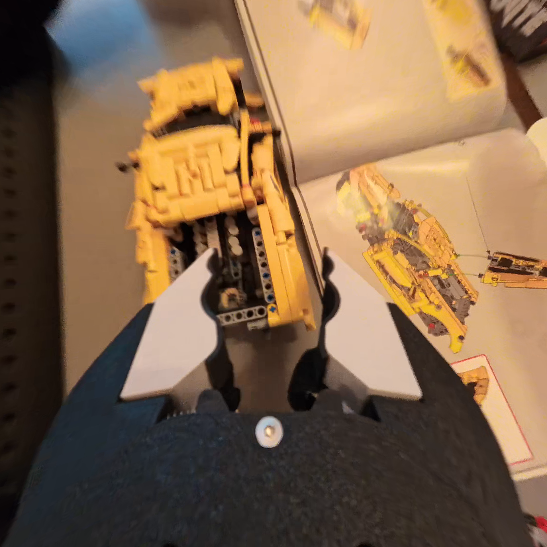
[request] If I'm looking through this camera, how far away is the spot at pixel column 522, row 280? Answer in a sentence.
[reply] In this image, the depth of the spot at pixel column 522, row 280 is roughly 18.4 centimeters.
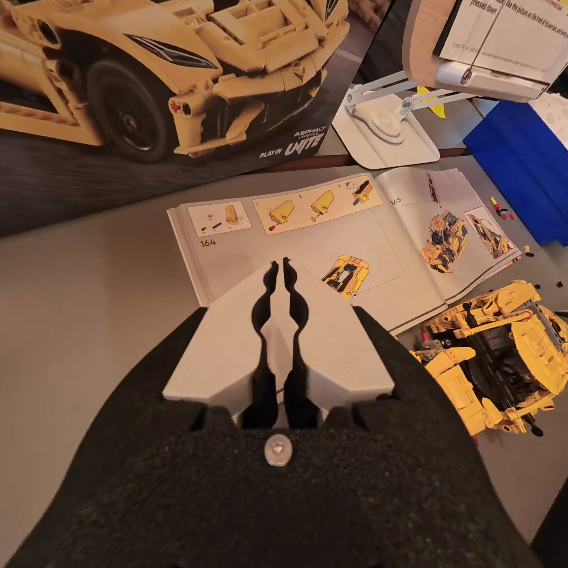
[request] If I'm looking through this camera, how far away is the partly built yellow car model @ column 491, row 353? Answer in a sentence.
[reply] In this image, the depth of the partly built yellow car model @ column 491, row 353 is roughly 24.3 centimeters.
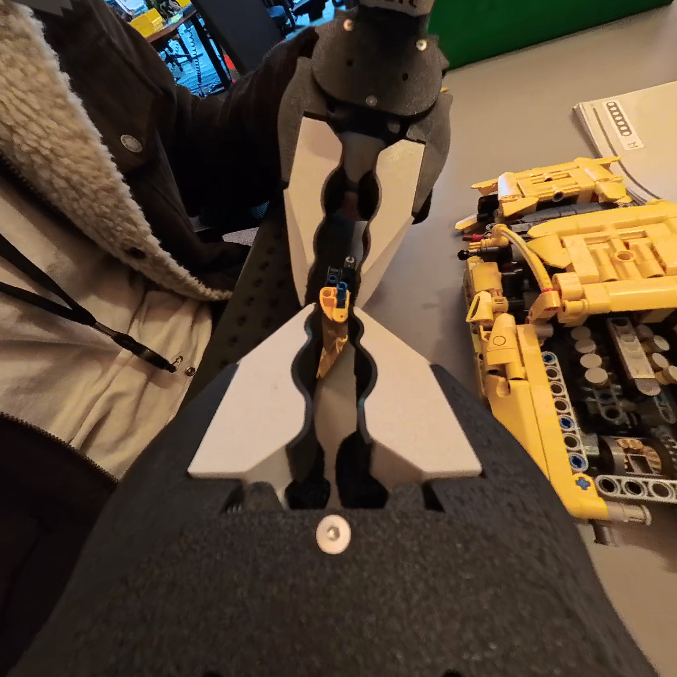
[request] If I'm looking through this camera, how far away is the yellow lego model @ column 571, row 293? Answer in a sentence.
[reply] In this image, the depth of the yellow lego model @ column 571, row 293 is roughly 13.2 centimeters.
